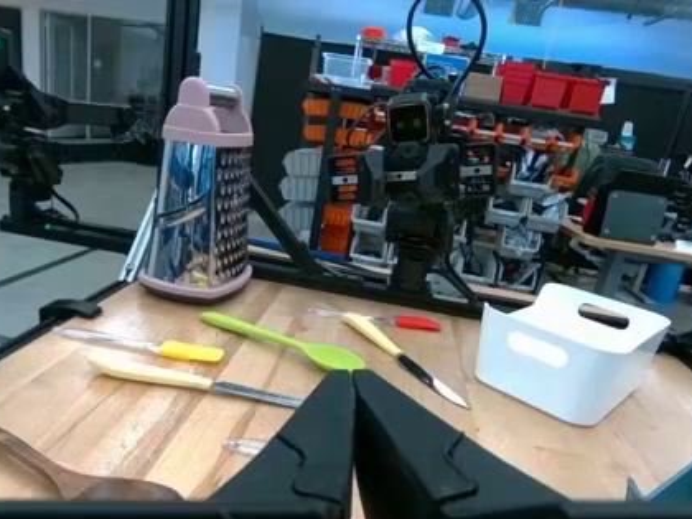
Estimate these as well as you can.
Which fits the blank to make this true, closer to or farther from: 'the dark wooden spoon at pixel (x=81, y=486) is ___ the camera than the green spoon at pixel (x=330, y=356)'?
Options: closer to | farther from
closer to

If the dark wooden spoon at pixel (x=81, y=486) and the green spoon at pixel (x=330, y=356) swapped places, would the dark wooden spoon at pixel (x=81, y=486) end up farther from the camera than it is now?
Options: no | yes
yes

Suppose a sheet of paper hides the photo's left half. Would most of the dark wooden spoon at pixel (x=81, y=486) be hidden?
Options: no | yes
yes

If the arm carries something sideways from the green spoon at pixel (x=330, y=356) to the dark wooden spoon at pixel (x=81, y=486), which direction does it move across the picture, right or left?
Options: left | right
left

